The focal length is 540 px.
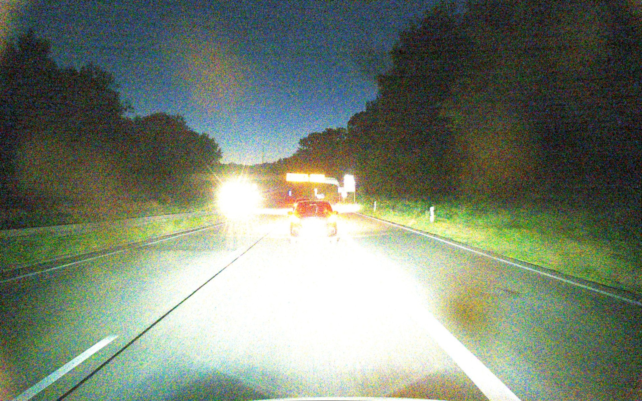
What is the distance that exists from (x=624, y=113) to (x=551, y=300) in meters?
8.62

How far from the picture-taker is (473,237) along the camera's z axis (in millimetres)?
20084

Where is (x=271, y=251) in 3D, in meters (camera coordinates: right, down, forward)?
(-1.69, 1.57, 16.47)

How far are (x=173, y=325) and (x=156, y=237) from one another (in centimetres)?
1705

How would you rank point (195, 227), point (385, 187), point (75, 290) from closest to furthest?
point (75, 290), point (195, 227), point (385, 187)

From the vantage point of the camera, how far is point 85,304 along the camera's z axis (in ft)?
26.2

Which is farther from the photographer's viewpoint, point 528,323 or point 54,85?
point 54,85

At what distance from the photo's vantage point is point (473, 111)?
81.2 feet

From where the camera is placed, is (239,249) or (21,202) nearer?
(239,249)

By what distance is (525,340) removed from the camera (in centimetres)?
590

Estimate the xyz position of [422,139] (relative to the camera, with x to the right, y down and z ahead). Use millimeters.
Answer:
(6718, -3834, 37705)

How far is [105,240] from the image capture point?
686 inches

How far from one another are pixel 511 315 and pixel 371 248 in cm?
982

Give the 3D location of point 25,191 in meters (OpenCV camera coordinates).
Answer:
(-26.20, -0.46, 47.01)

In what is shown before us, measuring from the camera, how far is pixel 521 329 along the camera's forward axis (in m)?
6.51

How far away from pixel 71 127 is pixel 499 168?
45.3 m

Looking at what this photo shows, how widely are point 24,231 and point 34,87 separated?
144 feet

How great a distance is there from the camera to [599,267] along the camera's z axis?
446 inches

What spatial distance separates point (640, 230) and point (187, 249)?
12.8 meters

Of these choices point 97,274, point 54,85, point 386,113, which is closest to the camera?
point 97,274

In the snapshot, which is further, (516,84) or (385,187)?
(385,187)

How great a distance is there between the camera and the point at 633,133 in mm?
18888

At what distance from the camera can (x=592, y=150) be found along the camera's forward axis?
694 inches
